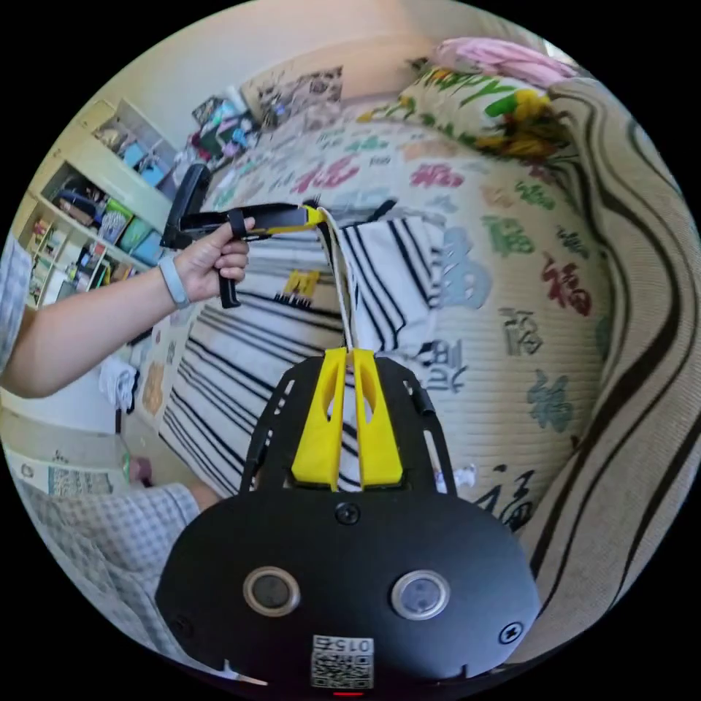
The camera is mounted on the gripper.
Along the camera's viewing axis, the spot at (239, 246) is 20.8 cm out.
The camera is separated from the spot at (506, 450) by 19.1 cm.
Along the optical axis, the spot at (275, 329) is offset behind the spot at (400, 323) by 5.7 cm.
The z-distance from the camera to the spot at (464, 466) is 20.2 cm.
